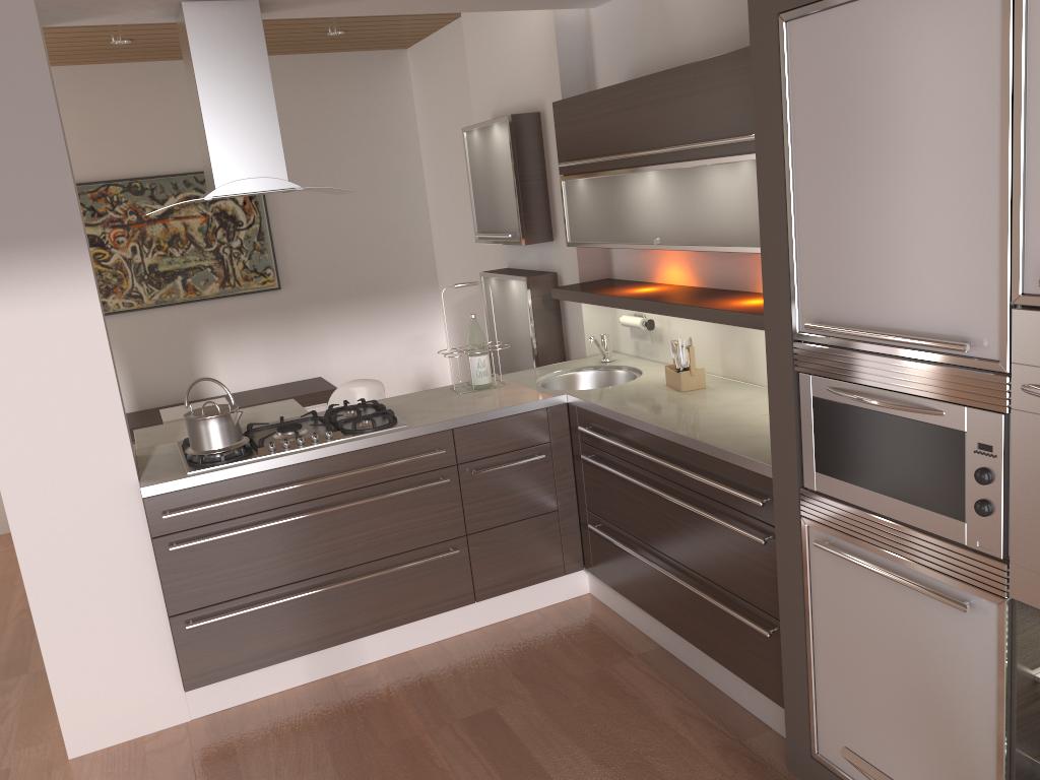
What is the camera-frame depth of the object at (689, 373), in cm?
346.3
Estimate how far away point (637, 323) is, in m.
3.916
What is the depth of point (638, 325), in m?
3.926
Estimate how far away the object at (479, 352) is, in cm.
380.6
